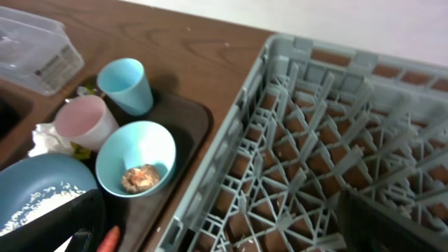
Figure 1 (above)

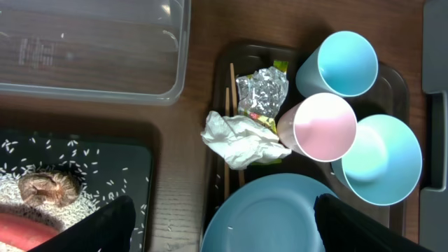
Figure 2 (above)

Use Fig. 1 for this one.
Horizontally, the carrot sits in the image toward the left.
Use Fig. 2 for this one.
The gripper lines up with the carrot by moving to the left.
